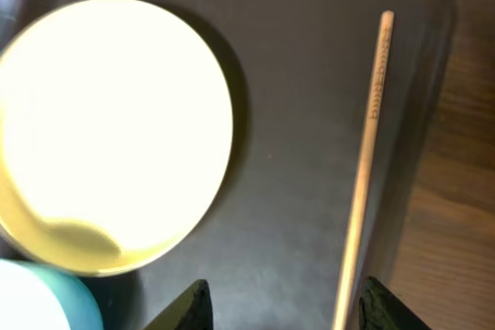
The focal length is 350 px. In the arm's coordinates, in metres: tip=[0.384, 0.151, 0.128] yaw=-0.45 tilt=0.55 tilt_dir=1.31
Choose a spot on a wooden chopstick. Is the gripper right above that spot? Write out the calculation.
Wooden chopstick: pixel (361, 181)
Going straight down, the gripper lands at: (302, 257)
Offset right in the image ≈ 0.038 m
Offset up in the image ≈ 0.048 m
Image right, in the arm's axes = (cos(yaw), sin(yaw)) = (cos(-0.45), sin(-0.45)) = (0.900, -0.435)
Image up, in the arm's axes = (-sin(yaw), cos(yaw)) = (0.435, 0.900)
Move = offset right × image right + offset up × image up = 0.038 × (0.900, -0.435) + 0.048 × (0.435, 0.900) = (0.055, 0.027) m
Target = tip + move = (0.384, 0.151) + (0.055, 0.027) = (0.439, 0.178) m
Length of the move = √(0.055² + 0.027²) = 0.061 m
Lined up (within 0.02 m)? 0.061 ≥ 0.02, so no
